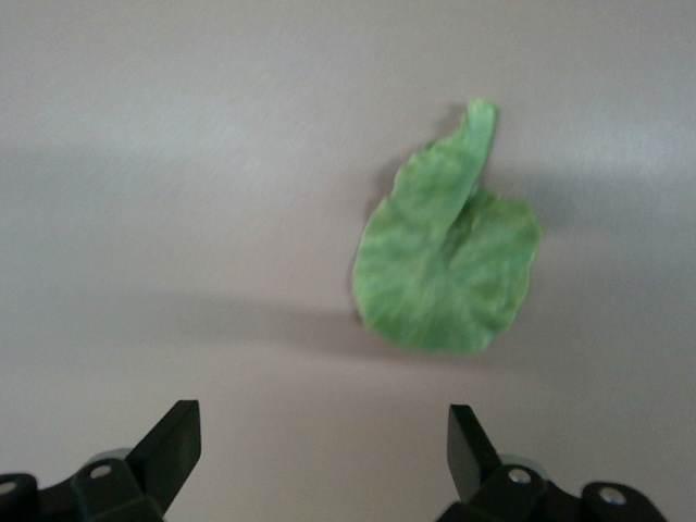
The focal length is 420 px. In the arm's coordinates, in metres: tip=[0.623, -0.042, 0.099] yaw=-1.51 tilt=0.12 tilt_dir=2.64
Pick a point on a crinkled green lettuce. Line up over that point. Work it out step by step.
Crinkled green lettuce: at (448, 249)
Where the gripper would land: (346, 330)
Error right in the image ≈ 0.062 m
Error up in the image ≈ 0.052 m
Image right, in the arm's axes = (cos(yaw), sin(yaw)) = (cos(-1.51), sin(-1.51)) = (0.061, -0.998)
Image up, in the arm's axes = (-sin(yaw), cos(yaw)) = (0.998, 0.061)
Move = error right × image right + error up × image up = 0.062 × (0.061, -0.998) + 0.052 × (0.998, 0.061) = (0.056, -0.059) m
New position = tip + move = (0.623, -0.042) + (0.056, -0.059) = (0.679, -0.101) m
Distance to move = √(0.056² + (-0.059)²) = 0.081 m
Lined up before moving (within 0.02 m)? 0.081 ≥ 0.02, so no
